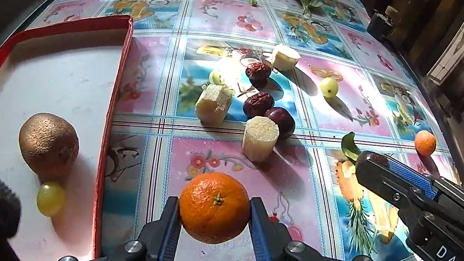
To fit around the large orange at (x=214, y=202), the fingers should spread 3.4 cm.
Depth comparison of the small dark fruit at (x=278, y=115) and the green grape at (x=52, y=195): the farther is the small dark fruit.
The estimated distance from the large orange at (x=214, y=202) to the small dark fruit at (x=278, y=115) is 11.8 cm.
